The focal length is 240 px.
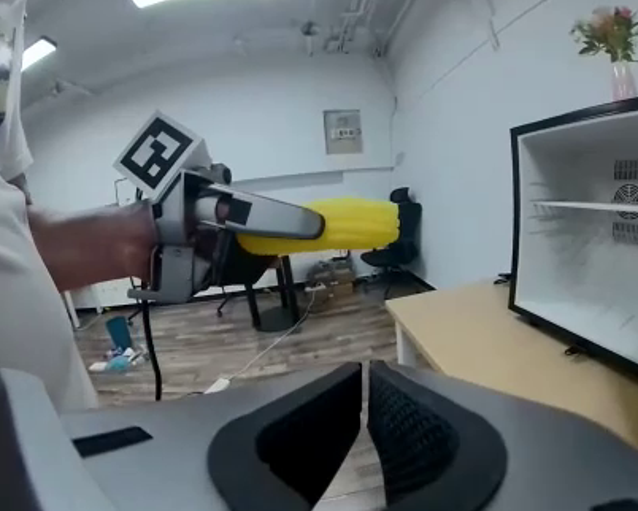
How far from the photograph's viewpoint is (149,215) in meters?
0.196

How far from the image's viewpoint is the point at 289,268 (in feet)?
7.136

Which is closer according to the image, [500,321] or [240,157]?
[500,321]

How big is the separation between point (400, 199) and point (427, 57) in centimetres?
148.5

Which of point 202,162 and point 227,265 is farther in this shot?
point 227,265

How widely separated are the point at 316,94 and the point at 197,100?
4.600ft

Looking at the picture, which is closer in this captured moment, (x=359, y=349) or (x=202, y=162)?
(x=202, y=162)

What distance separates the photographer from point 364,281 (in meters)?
2.930

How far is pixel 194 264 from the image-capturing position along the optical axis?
21.2cm

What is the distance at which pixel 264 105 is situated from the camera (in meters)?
2.526

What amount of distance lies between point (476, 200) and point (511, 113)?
26.45 inches

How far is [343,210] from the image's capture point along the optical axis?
21.4 centimetres

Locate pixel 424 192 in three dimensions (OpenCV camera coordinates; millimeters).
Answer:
(1063, -644, 2248)

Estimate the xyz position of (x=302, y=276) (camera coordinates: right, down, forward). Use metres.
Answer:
(-0.203, 0.257, 2.926)

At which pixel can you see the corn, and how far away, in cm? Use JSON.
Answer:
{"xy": [329, 224], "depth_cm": 21.3}

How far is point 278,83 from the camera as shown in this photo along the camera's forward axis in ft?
8.135

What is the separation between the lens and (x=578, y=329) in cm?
30.8

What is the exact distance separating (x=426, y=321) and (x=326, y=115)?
2710mm
